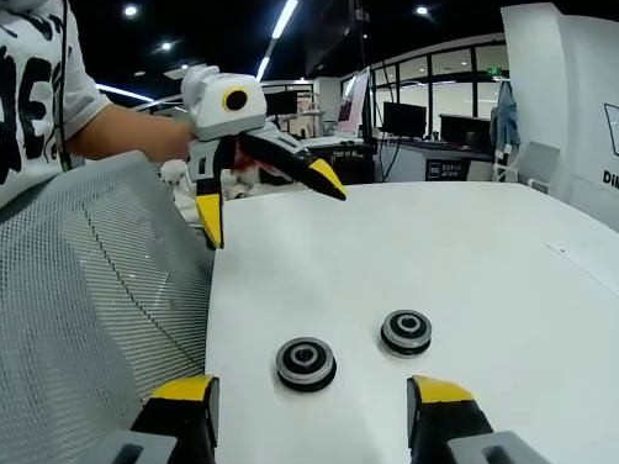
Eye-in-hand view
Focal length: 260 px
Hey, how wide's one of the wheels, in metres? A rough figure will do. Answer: 0.04
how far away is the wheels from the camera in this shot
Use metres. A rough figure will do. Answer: 0.18
